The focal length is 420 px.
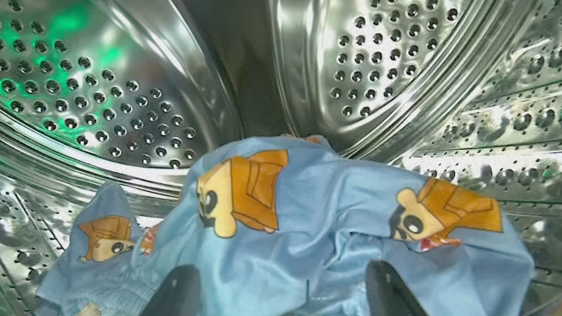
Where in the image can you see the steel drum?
(30, 74)

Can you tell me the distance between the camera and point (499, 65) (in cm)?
34.0

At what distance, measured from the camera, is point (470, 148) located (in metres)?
0.342

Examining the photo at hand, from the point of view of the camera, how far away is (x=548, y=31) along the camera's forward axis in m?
0.305

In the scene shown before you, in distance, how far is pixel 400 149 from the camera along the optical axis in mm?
392

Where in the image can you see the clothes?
[304, 220]

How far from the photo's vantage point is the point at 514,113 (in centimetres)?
31.6

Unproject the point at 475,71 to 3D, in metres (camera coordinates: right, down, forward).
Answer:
(0.160, -0.071, 0.354)

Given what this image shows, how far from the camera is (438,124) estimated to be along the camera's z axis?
37.7 cm

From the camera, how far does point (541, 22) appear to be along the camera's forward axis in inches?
12.21

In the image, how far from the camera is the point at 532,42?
31.6 cm
